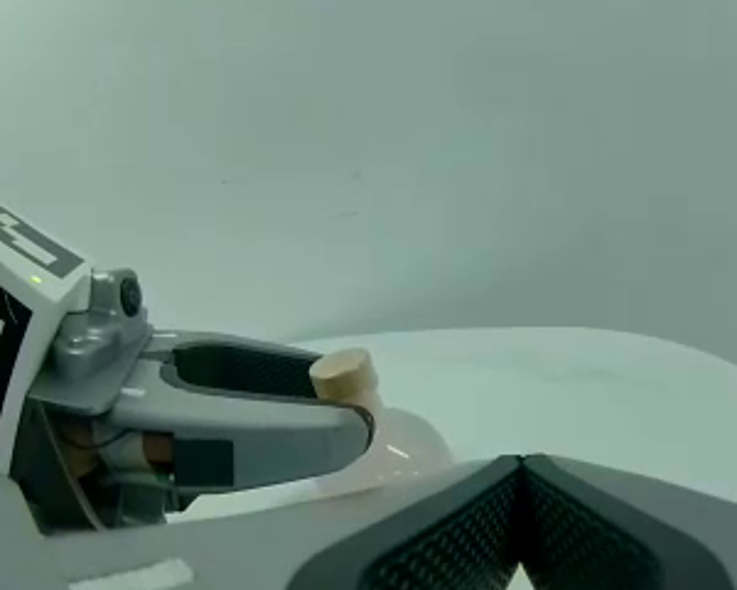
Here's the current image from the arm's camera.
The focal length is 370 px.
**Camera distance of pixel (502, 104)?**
435 millimetres

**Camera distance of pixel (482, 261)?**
491 millimetres

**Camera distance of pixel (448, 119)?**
458 millimetres

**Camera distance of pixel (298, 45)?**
484 millimetres

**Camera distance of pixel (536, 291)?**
483 millimetres

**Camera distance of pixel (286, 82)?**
499 millimetres

